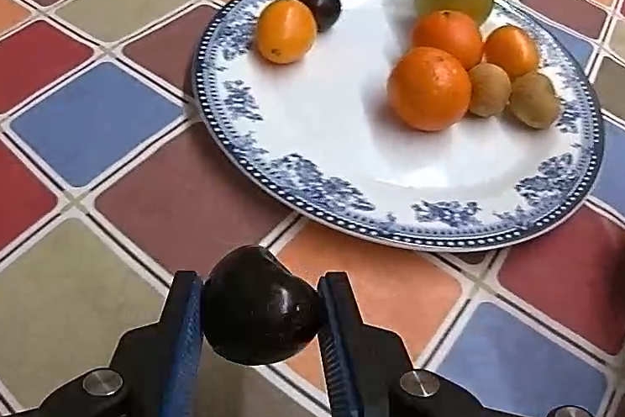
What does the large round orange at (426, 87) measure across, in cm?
3.8 centimetres
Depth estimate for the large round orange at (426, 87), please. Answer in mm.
219 millimetres
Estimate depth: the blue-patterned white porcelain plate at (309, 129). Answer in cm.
23.7 centimetres
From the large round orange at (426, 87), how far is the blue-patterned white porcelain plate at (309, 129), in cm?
5.7 centimetres
